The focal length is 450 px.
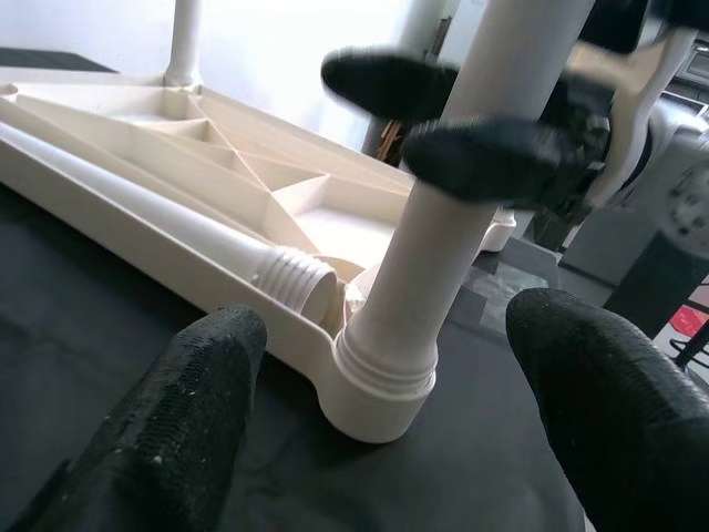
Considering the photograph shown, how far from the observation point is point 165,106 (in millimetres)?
572

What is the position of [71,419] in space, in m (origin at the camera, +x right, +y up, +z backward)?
(-0.123, -0.064, -0.189)

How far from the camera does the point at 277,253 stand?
9.94 inches

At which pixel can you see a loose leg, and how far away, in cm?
(144, 205), 27.9 cm

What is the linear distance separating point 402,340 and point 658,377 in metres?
0.143

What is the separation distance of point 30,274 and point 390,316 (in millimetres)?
212

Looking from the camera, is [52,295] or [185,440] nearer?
[185,440]

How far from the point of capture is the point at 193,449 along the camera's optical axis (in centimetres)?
6.3

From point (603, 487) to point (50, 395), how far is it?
0.711 feet

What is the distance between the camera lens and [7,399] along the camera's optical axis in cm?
18.8

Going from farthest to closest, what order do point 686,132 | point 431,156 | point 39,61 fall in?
point 39,61 → point 686,132 → point 431,156

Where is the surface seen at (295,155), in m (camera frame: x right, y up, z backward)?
(-0.076, 0.133, -0.529)

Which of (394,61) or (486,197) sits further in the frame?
(394,61)

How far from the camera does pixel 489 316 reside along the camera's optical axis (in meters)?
0.374

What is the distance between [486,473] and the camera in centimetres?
23.3

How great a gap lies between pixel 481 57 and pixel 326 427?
0.592ft

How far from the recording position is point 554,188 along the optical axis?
0.167 m

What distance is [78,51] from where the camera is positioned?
2.439 feet
